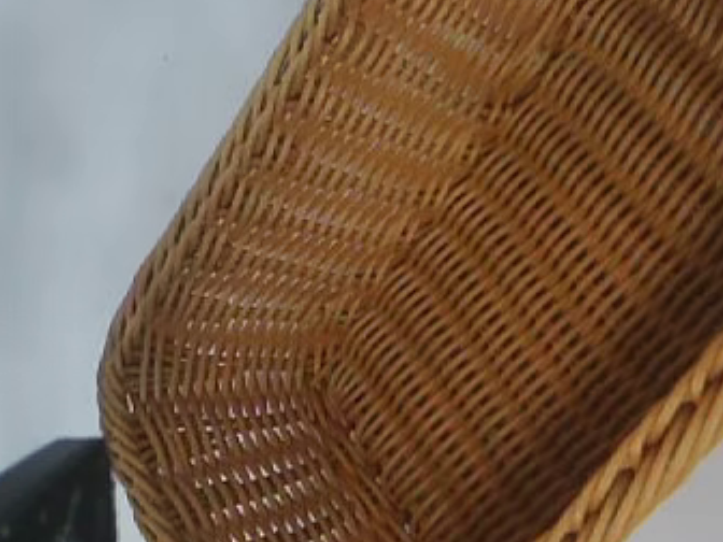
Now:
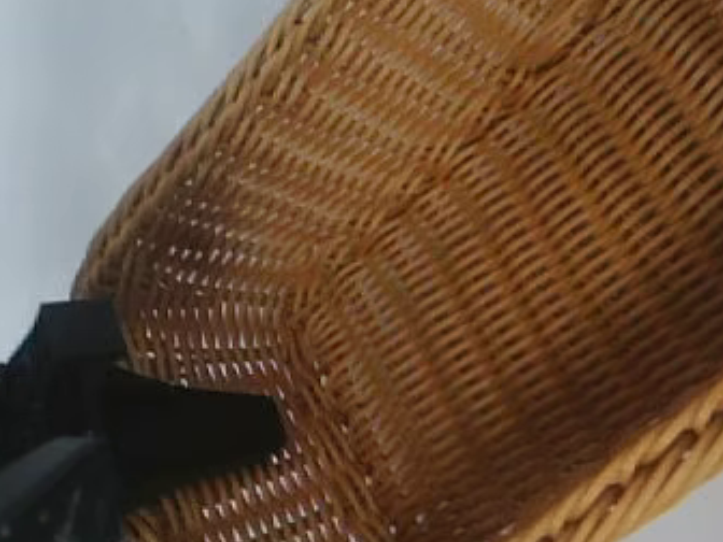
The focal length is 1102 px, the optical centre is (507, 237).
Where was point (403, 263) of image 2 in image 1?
[412, 308]
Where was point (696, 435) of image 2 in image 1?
moved
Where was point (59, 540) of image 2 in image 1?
on the gripper
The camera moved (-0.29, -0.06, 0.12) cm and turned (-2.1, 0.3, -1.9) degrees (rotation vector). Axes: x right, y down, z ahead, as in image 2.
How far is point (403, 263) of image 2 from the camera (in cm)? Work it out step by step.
Match in image 1: (412, 308)
Lens distortion: small
Corrected for the turn = (412, 308) rotated by (2.1, -0.3, 1.9) degrees = (405, 264)
Disparity in x = 405 − 403 = 2 px, too small to triangulate
Estimated depth ≈ 39.8 cm
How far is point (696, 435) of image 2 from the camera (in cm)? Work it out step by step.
Match in image 1: it moved, so can't triangulate
Estimated depth ≈ 23.3 cm
